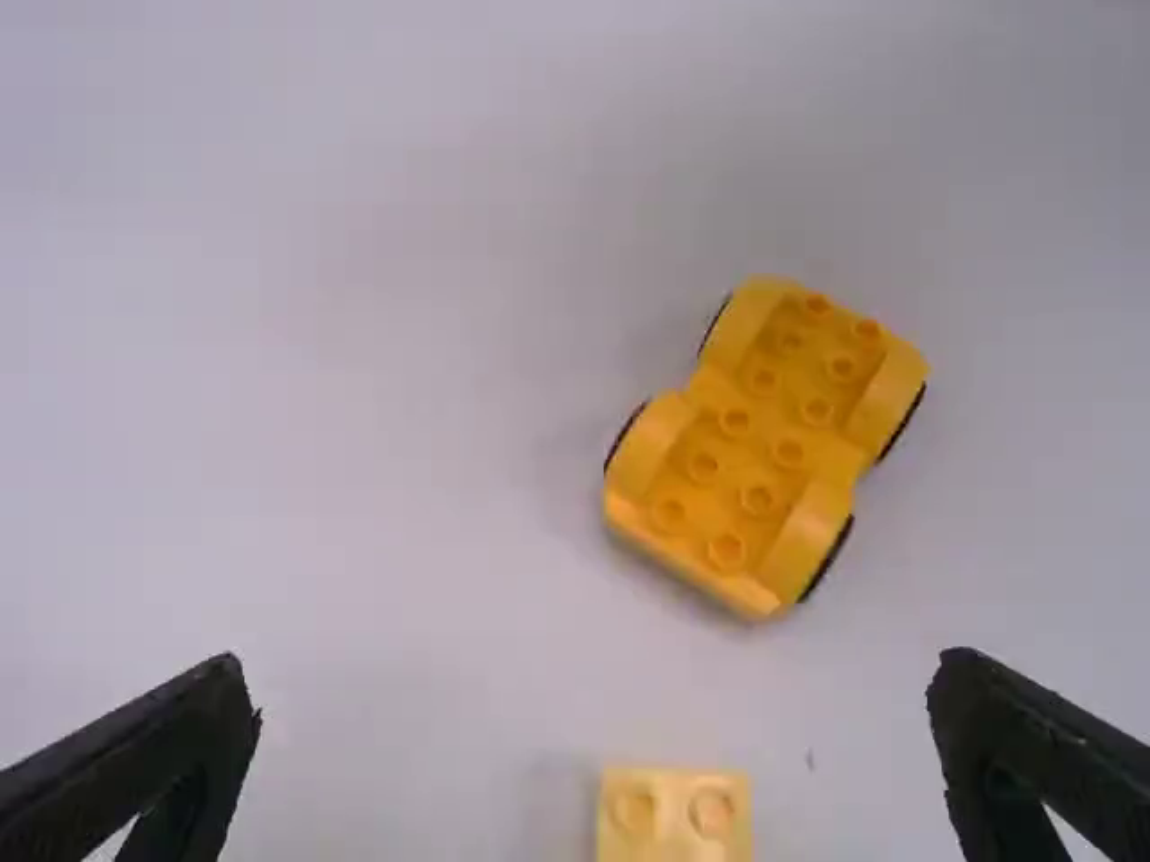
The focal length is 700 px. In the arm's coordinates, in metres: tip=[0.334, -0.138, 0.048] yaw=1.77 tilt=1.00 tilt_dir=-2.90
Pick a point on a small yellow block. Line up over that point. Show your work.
Small yellow block: at (660, 816)
Spot straight below the gripper: (617, 762)
Offset right in the picture: about 0.010 m
Offset up in the picture: about -0.012 m
Picture right, in the arm's axes = (cos(yaw), sin(yaw)) = (cos(1.77), sin(1.77)) = (-0.198, 0.980)
Picture up, in the arm's axes = (-sin(yaw), cos(yaw)) = (-0.980, -0.198)
Move = offset right * picture right + offset up * picture up = 0.010 * (-0.198, 0.980) + (-0.012) * (-0.980, -0.198) = (0.010, 0.012) m
New position = tip + move = (0.334, -0.138) + (0.010, 0.012) = (0.344, -0.126) m
Distance to move = sqrt(0.010^2 + 0.012^2) = 0.016 m
Lined up before moving (within 0.02 m)? 0.016 < 0.02, so yes
